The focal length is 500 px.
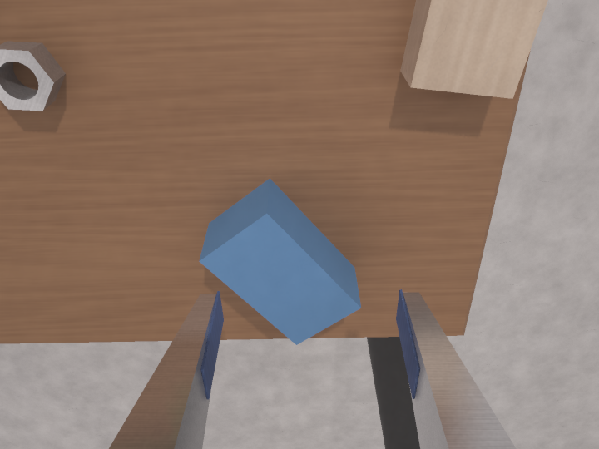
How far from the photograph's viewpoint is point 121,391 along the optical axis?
4.546 ft

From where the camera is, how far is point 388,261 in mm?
212

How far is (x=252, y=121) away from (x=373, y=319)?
4.31 inches

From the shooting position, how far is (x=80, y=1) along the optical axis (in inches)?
6.09

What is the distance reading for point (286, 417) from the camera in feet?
4.783

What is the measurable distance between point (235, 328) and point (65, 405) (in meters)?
1.423

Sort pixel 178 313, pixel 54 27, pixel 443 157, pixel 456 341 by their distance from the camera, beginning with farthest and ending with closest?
pixel 456 341
pixel 178 313
pixel 443 157
pixel 54 27

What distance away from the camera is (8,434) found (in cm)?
149.0

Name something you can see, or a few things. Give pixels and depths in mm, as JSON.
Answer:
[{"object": "block", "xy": [280, 263], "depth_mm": 180}, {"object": "nut", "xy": [42, 70], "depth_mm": 156}]

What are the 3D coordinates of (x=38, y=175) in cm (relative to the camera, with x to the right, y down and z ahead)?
(-9.8, -1.9, 18.8)

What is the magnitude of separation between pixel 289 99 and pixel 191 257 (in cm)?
8.0

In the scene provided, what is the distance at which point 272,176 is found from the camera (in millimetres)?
189

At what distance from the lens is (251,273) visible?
0.598 ft

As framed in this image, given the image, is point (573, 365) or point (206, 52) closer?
point (206, 52)

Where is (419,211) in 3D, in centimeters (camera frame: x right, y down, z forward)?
(4.8, -0.5, 19.8)

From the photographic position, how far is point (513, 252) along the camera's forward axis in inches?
44.59

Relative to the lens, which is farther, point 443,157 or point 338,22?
point 443,157

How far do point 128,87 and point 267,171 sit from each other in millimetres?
56
